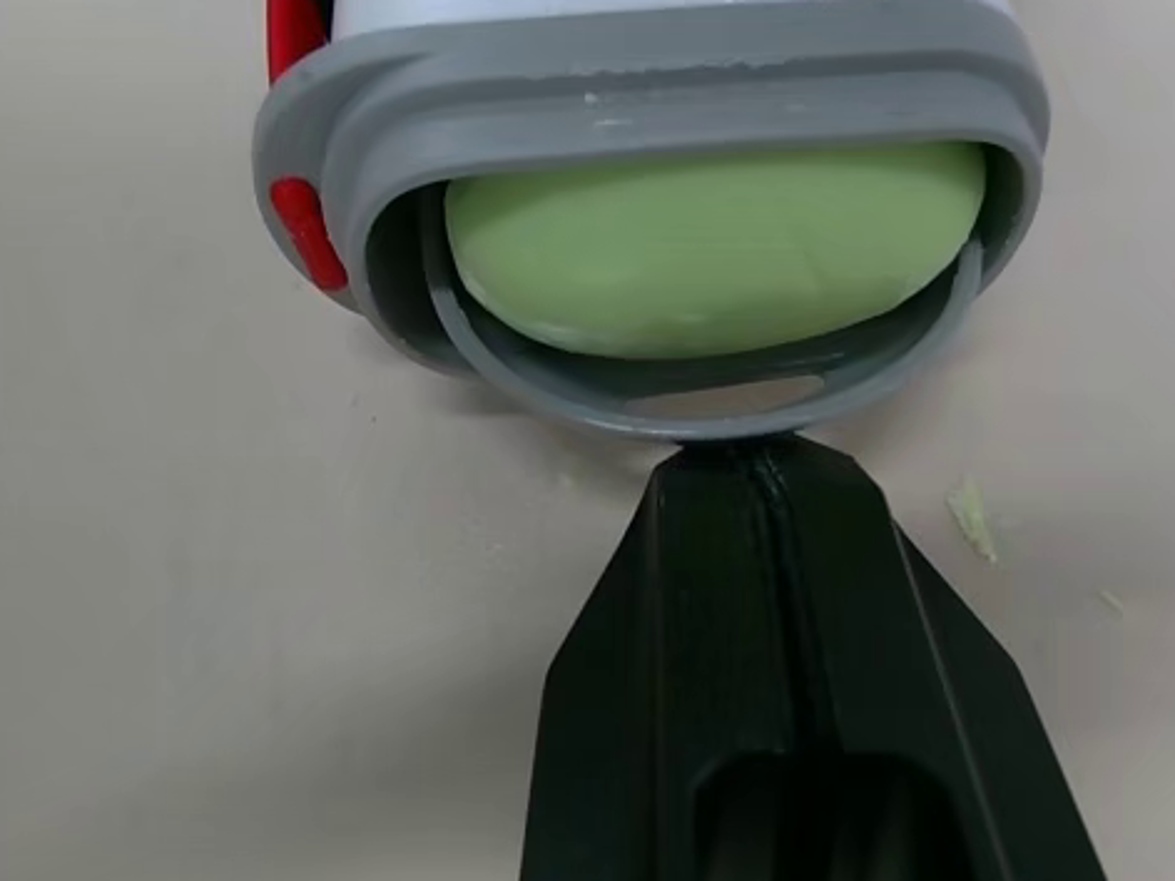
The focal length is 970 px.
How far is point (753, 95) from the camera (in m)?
0.078
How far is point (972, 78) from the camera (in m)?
0.079
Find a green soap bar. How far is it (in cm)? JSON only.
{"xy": [720, 252], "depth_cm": 8.2}
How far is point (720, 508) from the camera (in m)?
0.079
